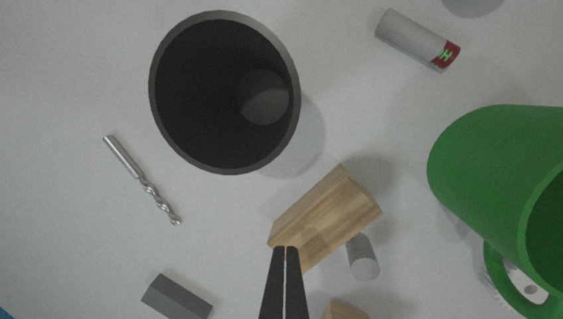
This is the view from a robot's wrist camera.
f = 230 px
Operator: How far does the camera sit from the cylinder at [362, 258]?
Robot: 0.163 m.
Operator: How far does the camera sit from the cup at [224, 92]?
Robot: 0.154 m.
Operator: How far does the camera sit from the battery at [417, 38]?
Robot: 0.138 m.
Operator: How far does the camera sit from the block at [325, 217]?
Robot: 0.158 m.
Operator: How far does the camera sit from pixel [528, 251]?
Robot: 0.132 m.
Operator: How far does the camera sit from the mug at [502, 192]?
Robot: 0.103 m.
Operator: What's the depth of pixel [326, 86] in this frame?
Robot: 0.165 m.
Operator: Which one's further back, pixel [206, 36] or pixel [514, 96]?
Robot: Pixel [514, 96].
